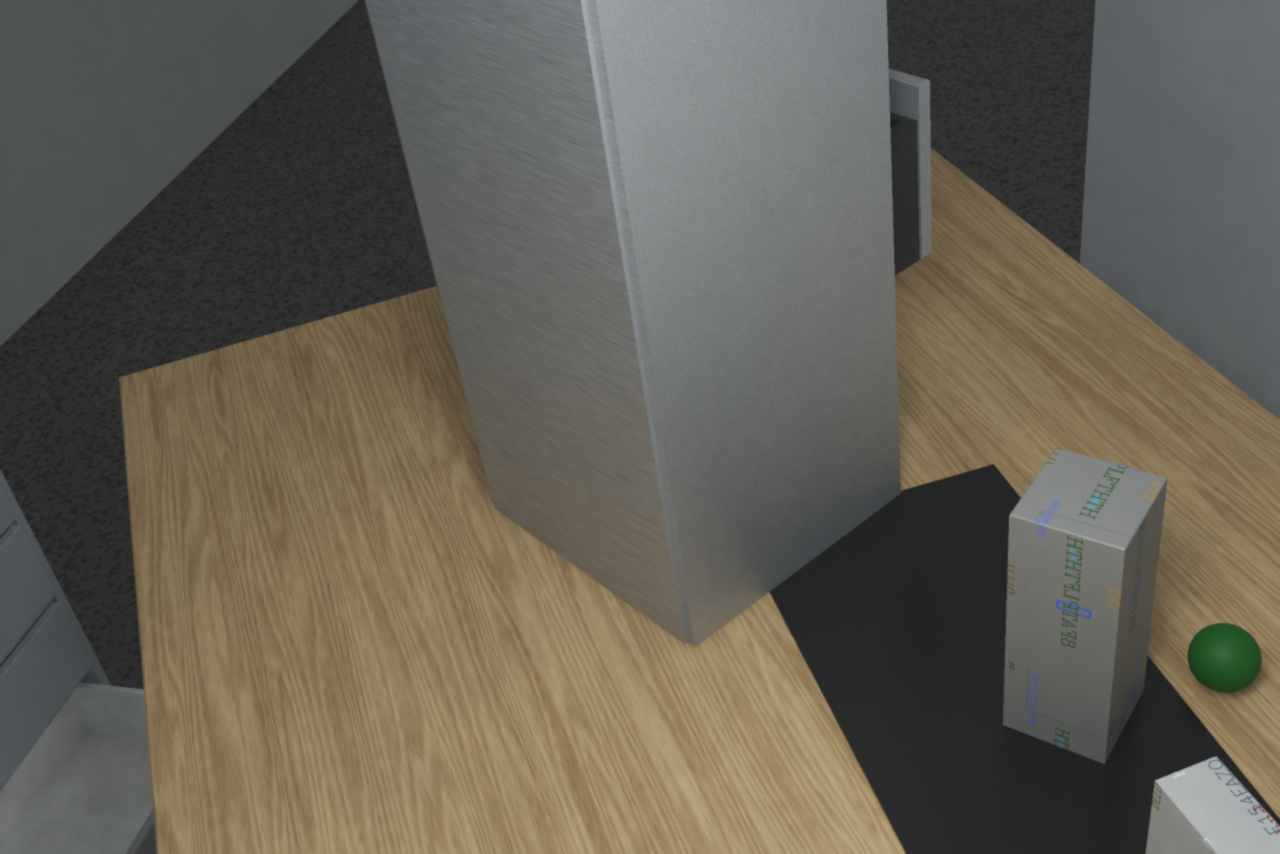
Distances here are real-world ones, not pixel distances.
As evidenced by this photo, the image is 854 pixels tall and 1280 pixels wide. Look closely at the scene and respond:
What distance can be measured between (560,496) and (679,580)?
0.132m

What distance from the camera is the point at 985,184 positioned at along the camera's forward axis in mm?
3109

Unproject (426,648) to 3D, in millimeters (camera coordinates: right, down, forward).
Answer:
(-164, 170, 1095)

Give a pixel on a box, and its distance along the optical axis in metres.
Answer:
(1080, 600), 0.853 metres

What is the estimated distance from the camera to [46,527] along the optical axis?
2.565 metres

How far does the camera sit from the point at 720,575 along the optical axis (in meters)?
1.040

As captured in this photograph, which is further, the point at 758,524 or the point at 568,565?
the point at 568,565

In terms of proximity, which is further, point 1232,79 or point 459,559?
point 1232,79

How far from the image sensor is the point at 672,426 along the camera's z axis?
0.940 meters

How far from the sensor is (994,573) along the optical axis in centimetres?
107.5

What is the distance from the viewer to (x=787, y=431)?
1.026 metres

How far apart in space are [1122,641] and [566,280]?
16.30 inches

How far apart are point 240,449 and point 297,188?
2344 millimetres

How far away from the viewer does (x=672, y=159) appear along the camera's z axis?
2.773 ft

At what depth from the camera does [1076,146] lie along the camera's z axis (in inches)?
125.65

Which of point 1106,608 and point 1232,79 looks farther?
point 1232,79

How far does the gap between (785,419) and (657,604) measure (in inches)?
6.69

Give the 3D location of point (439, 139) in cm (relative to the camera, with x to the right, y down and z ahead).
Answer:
(-13.6, -19.5, 96.7)
